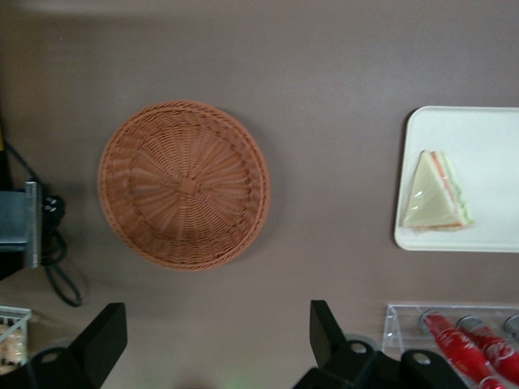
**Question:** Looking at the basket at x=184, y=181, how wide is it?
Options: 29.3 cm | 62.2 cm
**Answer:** 29.3 cm

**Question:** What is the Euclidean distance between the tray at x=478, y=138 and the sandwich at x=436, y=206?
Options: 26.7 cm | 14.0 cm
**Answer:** 14.0 cm

